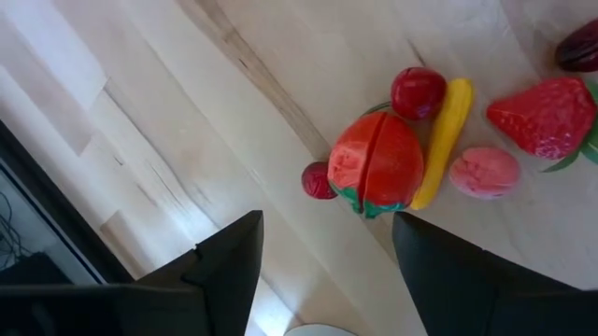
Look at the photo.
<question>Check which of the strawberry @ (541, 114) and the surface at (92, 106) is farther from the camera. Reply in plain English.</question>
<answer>My answer is the surface at (92, 106).</answer>
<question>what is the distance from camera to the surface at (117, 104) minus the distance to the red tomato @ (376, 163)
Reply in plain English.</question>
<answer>The surface at (117, 104) sits 9.1 centimetres further back.</answer>
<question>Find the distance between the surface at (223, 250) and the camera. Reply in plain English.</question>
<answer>Around 7.4 centimetres.</answer>
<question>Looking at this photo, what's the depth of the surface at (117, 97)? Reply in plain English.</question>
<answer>21.7 centimetres.</answer>
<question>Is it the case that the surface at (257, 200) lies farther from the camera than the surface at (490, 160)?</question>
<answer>Yes.</answer>
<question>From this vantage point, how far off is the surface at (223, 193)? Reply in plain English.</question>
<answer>It's roughly 21.3 centimetres from the lens.</answer>
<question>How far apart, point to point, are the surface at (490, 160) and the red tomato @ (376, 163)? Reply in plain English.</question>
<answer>Looks like 5.2 centimetres.</answer>
